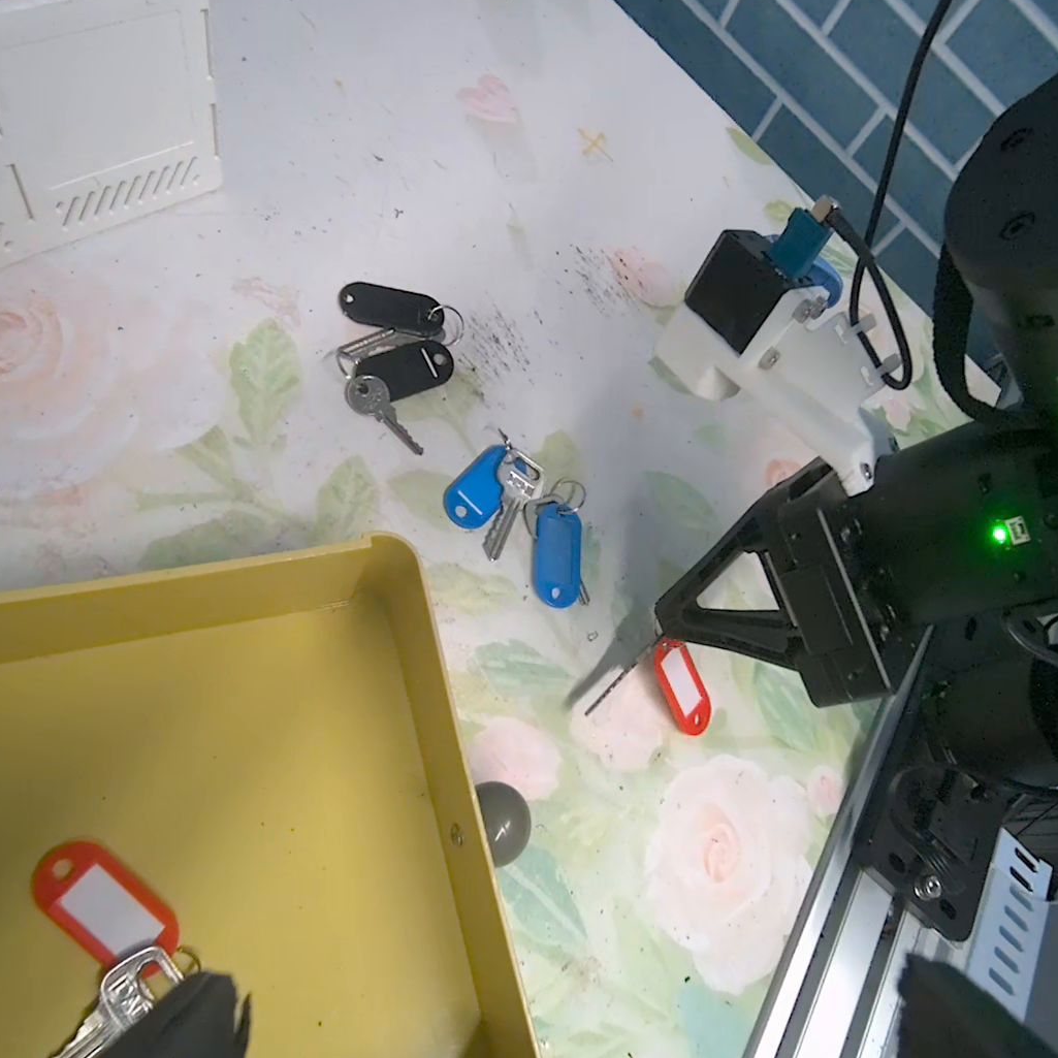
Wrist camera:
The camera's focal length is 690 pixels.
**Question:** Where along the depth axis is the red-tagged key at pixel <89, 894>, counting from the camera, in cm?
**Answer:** Estimated at 22.2 centimetres.

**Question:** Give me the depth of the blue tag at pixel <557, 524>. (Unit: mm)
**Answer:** Depth: 326 millimetres.

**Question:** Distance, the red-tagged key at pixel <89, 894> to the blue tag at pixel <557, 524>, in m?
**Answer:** I get 0.216 metres.

